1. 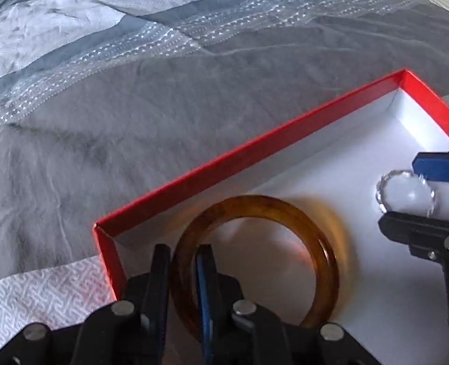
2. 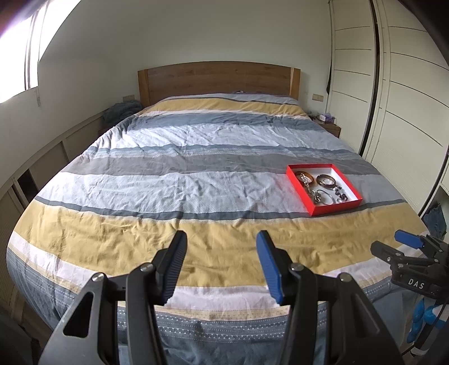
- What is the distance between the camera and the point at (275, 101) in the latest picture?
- 58.4 inches
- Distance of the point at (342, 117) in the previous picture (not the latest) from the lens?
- 5.6 inches
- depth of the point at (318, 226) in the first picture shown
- 5.5 inches
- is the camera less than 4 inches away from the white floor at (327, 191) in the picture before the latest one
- no
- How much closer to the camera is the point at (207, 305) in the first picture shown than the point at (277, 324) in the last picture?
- 5.1 inches
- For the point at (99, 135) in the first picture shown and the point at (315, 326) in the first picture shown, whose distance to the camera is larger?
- the point at (99, 135) in the first picture shown
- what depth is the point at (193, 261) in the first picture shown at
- 4.9 inches
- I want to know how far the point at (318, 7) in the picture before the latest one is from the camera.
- 11.0 inches
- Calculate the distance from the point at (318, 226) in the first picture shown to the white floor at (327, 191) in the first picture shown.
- 0.8 inches
